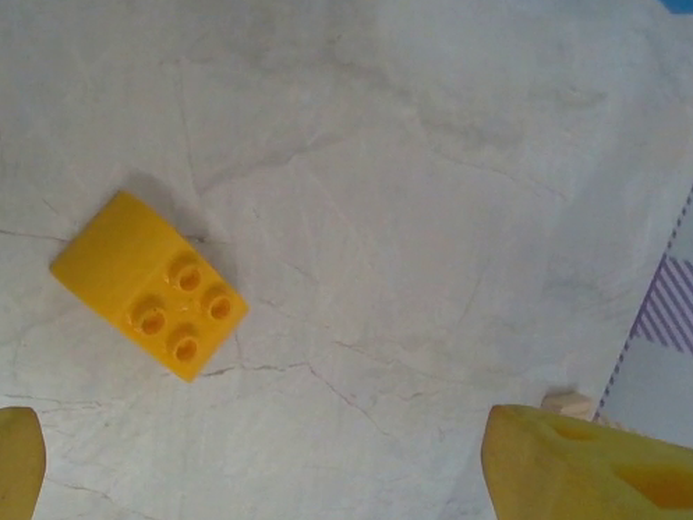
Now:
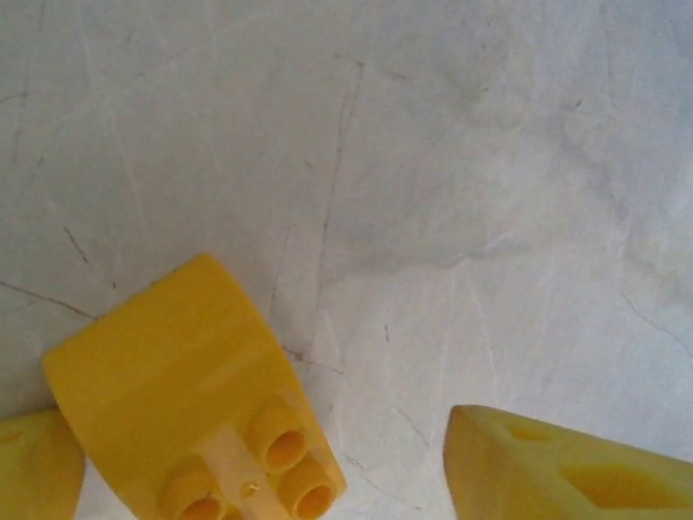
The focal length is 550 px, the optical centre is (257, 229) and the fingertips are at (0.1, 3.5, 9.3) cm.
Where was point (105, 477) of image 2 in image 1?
[100, 313]
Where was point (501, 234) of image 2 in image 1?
[315, 133]
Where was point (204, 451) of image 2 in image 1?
[148, 290]
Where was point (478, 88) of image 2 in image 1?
[261, 51]
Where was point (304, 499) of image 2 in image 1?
[214, 307]
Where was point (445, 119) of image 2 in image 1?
[245, 75]
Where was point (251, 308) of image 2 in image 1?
[153, 213]
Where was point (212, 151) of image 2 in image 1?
[107, 135]
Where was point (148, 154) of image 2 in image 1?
[72, 146]
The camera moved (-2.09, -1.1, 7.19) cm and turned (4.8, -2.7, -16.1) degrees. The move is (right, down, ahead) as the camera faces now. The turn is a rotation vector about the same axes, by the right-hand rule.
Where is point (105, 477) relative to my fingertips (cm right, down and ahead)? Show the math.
Same point in image 1: (100, 313)
Lens distortion: small
Corrected for the turn = (100, 313) rotated by (-4.8, 2.7, 16.1) degrees = (102, 315)
Parallax in y = 315 - 477 = -162 px
Pixels from centre = 315 - 229 = 86 px
Depth = (focal length * move down - pixels from centre * move ahead) / parallax = (550 * (-1.1) - 86 * 7.19) / (-162) = (-605 - 618.34) / (-162) = -1223.34 / (-162) = 7.6 cm
Right of the camera = (x - centre x) * depth / focal length = (105 - 257) * 7.6 / 550 = -2.1 cm
Down from the camera = (y - centre y) * depth / focal length = (477 - 229) * 7.6 / 550 = 3.4 cm
Offset = (right, down, depth) - fingertips = (-2.1, 3.4, 7.6) - (0.1, 3.5, 9.3) = (-2.2, -0.1, -1.7) cm
Between the fingers? maybe
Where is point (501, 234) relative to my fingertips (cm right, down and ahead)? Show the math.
Same point in image 1: (315, 133)
Lens distortion: small
Corrected for the turn = (315, 133) rotated by (-4.8, 2.7, 16.1) degrees = (358, 202)
Parallax in x = 358 - 501 = -143 px
Pixels from centre = 358 - 257 = 101 px
Depth = (focal length * move right - pixels from centre * move ahead) / parallax = (550 * (-2.09) - 101 * 7.19) / (-143) = (-1149.5 - 726.19) / (-143) = -1875.69 / (-143) = 13.1 cm
Right of the camera = (x - centre x) * depth / focal length = (501 - 257) * 13.1 / 550 = 5.8 cm
Down from the camera = (y - centre y) * depth / focal length = (234 - 229) * 13.1 / 550 = 0.1 cm
Offset = (right, down, depth) - fingertips = (5.8, 0.1, 13.1) - (0.1, 3.5, 9.3) = (5.7, -3.4, 3.8) cm
Between the fingers? no
